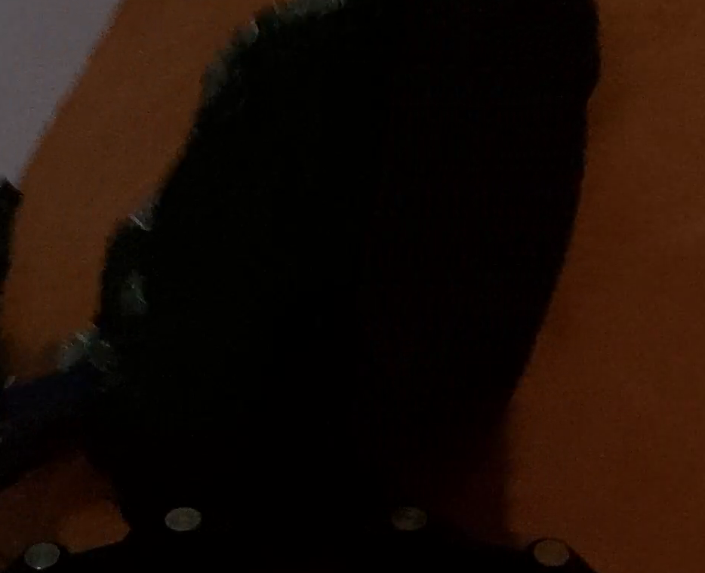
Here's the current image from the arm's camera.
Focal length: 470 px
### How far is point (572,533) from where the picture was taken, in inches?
4.6 inches

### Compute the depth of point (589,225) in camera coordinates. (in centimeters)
14.6 centimeters

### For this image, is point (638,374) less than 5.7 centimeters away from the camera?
no

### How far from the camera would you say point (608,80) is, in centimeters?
15.7 centimeters

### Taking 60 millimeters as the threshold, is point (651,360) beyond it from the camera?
yes

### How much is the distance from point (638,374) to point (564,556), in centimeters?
7.9 centimeters

